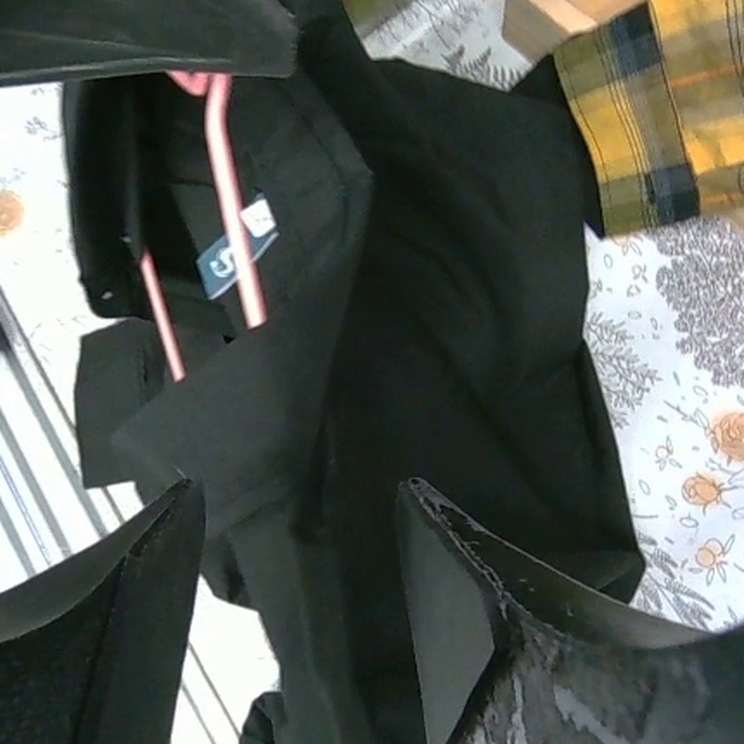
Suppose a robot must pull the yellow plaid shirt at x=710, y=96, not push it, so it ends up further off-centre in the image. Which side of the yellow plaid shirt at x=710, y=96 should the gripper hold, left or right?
Right

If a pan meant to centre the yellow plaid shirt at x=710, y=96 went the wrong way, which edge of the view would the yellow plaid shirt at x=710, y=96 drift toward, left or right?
Right

